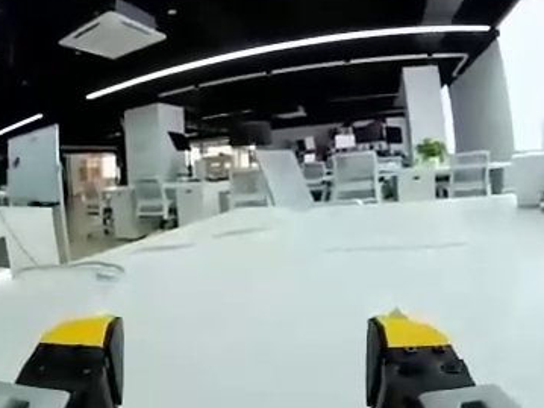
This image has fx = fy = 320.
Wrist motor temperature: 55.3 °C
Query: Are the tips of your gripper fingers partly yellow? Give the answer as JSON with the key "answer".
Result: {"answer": "yes"}
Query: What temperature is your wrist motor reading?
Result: My wrist motor is reading 55.3 °C.
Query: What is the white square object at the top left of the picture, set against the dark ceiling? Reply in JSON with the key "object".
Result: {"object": "ceiling air conditioning unit"}
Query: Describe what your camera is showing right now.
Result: Your two black and yellow gripper fingers are over a white surface, with an open-plan office of desks and chairs under a black ceiling in the background.
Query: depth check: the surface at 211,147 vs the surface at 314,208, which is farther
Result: The surface at 211,147.
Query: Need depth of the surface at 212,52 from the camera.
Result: Roughly 4.24 metres.
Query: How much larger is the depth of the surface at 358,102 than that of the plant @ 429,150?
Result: Roughly 1.85 metres.
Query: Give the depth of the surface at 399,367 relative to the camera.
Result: Roughly 0.07 metres.
